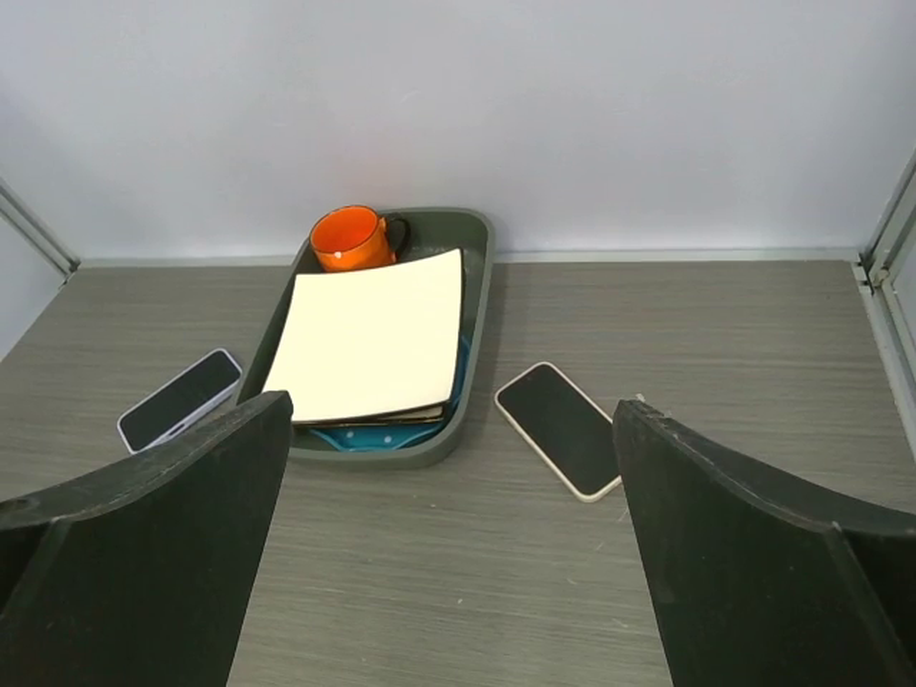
Horizontally, the phone at (x=570, y=432) is offset from the gripper to the right.
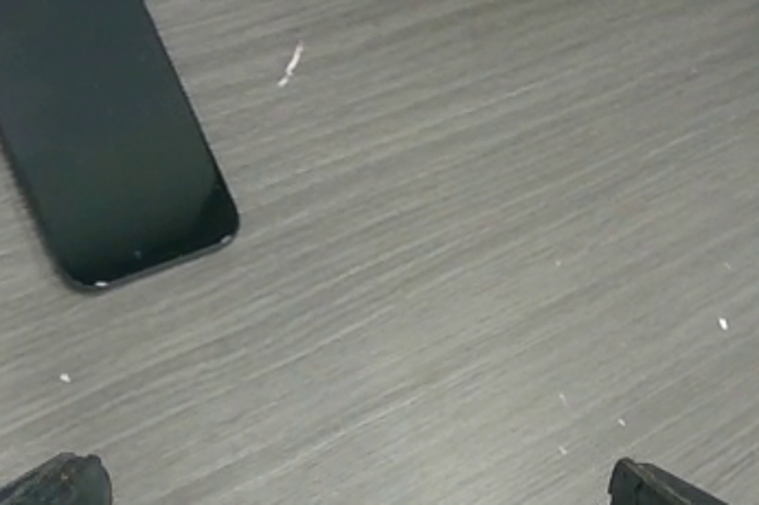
Horizontally, the black phone at (x=75, y=77) is offset from the gripper to the left.
